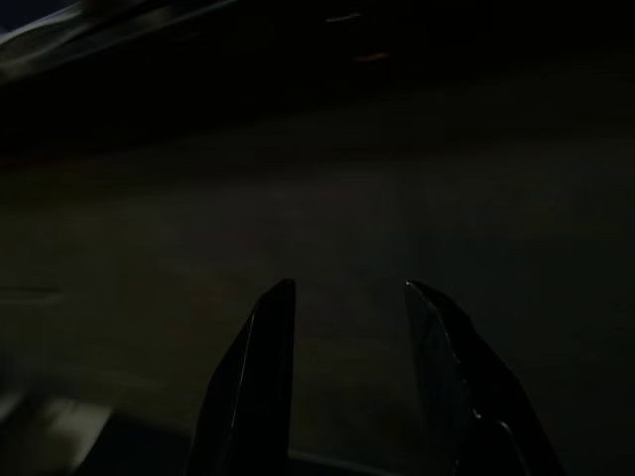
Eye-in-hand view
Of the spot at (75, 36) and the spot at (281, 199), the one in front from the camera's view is the spot at (75, 36).
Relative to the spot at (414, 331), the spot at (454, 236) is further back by 0.164 m.
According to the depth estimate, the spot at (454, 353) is 0.078 m from the camera.
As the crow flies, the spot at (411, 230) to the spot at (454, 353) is 0.203 m.
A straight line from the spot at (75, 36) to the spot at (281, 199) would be 0.156 m long.
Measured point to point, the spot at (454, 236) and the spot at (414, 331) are 0.178 m apart.
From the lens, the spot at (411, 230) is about 0.276 m away.
